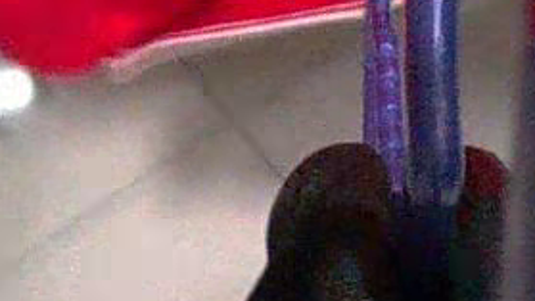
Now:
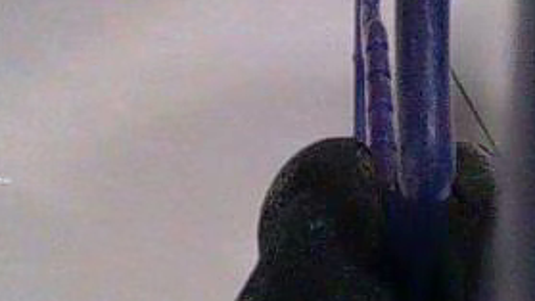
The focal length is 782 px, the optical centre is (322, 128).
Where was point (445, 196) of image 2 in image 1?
on the gripper
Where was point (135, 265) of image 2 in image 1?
out of view
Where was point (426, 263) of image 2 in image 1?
on the gripper
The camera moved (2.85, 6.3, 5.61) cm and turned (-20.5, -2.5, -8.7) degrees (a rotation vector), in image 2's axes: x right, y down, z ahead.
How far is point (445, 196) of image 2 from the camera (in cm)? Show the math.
Match in image 1: it moves with the camera, so can't triangulate
Depth: about 7.7 cm
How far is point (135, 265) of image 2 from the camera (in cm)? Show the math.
Match in image 1: out of view, so can't triangulate
Depth: about 67.0 cm
